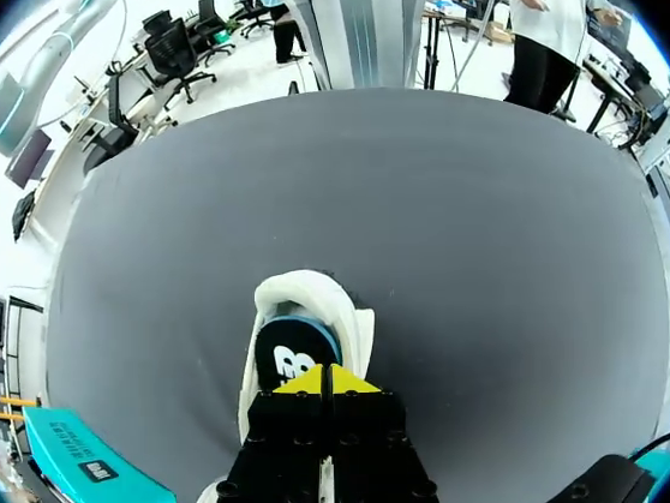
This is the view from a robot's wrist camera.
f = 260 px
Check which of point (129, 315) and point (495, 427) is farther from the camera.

point (129, 315)

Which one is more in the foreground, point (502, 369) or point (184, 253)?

point (502, 369)

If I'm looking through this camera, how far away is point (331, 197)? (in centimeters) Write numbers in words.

twenty-nine centimetres

